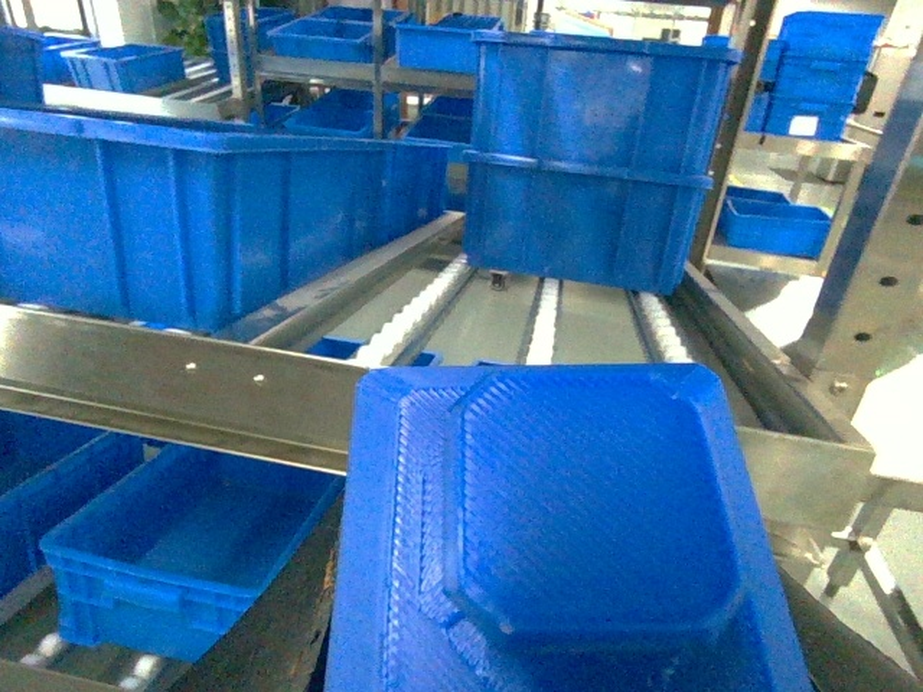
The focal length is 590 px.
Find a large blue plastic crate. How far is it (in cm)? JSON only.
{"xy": [524, 500], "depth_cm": 6.2}
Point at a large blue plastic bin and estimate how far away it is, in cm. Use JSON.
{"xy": [183, 224], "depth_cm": 47.5}
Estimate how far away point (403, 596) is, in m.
0.060
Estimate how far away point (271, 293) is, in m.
0.590
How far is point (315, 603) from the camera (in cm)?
6.8
